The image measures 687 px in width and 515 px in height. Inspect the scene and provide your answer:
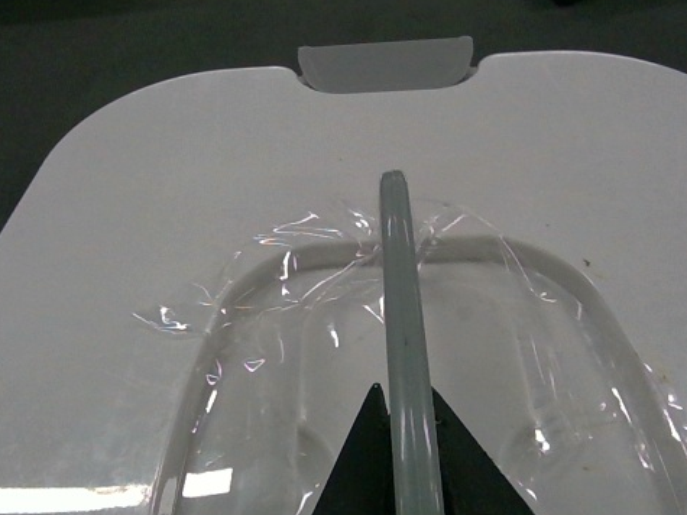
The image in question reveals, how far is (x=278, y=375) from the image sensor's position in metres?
0.128

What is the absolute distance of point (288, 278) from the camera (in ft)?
0.486

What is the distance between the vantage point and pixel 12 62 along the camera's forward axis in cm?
71.8

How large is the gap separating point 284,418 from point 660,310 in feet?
0.294

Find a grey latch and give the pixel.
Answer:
(385, 62)

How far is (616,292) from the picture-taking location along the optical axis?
138 millimetres

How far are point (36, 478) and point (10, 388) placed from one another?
25 millimetres

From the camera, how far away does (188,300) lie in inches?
5.68

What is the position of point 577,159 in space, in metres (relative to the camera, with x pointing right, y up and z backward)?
(0.070, 0.029, -0.174)

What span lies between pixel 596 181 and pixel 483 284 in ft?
0.175

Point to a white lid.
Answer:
[167, 324]

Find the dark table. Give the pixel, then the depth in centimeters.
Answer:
[239,19], 75.8 centimeters

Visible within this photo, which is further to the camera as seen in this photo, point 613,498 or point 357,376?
point 357,376

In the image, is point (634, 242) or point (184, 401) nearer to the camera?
point (184, 401)

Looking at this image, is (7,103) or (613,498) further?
(7,103)

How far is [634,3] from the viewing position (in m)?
0.695

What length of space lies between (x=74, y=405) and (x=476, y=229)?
106 millimetres

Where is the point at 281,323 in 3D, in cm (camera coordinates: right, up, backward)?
(-1.5, -1.6, -13.8)

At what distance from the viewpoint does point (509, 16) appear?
0.699m

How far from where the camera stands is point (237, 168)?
18.1cm
